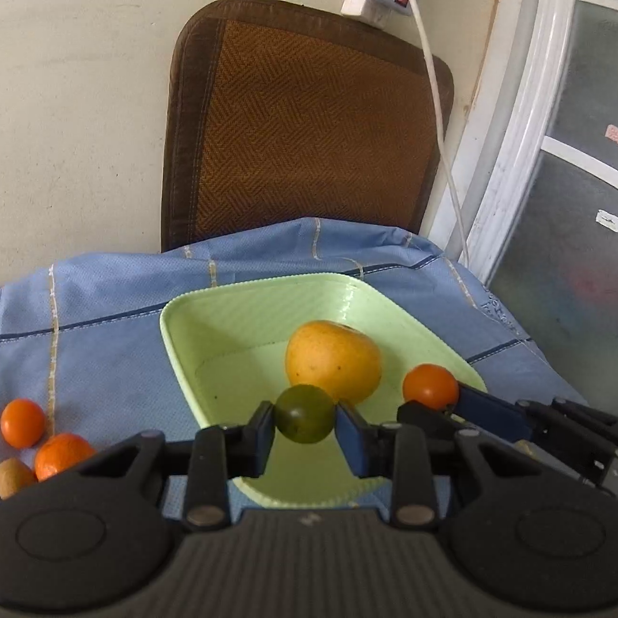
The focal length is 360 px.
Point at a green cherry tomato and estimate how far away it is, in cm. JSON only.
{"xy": [304, 412], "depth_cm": 14.0}
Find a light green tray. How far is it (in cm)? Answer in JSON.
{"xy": [188, 333], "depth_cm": 22.9}
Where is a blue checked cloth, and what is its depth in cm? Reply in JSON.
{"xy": [102, 333], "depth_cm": 25.9}
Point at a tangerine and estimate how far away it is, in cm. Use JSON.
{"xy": [62, 454], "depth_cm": 13.6}
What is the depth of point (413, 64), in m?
0.33
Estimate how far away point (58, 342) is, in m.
0.24
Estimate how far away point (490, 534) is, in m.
0.05
